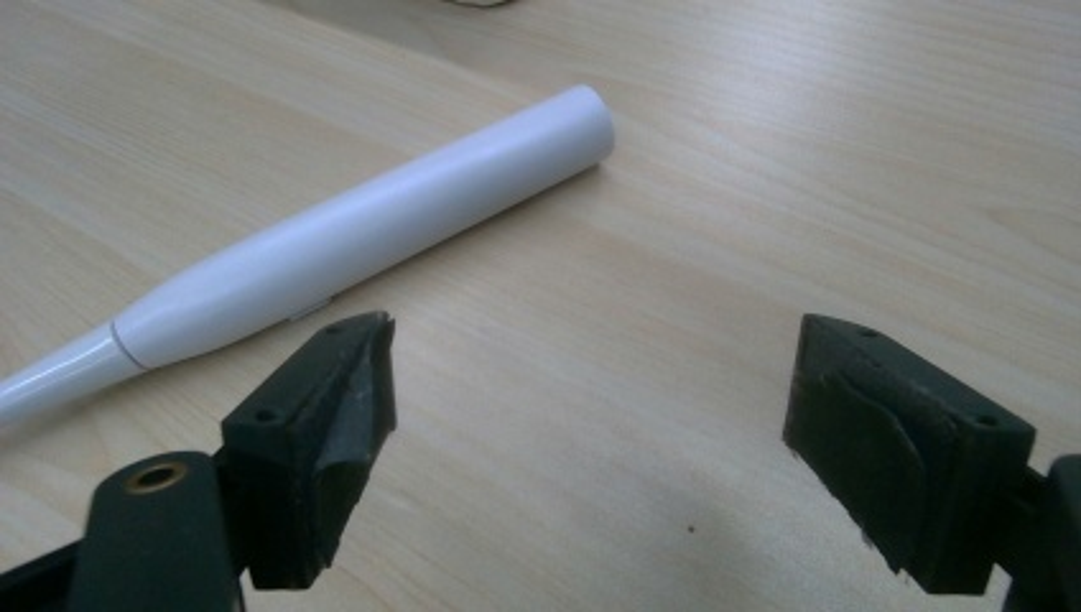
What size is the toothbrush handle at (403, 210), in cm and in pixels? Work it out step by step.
True span ≈ 15.2 cm
Edge pixels: (128, 348), (604, 110)
Apparent span = √((604 - 128)² + (348 - 110)²) = 532 px
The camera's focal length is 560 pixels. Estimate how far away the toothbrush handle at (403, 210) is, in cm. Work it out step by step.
Distance = focal length × true span / apparent span = 560 × 15.2 / 532 = 16.0 cm
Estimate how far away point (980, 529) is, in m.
0.066
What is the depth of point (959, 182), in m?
0.188
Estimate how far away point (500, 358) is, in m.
0.155
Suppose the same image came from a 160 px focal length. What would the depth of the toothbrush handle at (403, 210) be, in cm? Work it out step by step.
Distance = focal length × true span / apparent span = 160 × 15.2 / 532 = 4.6 cm
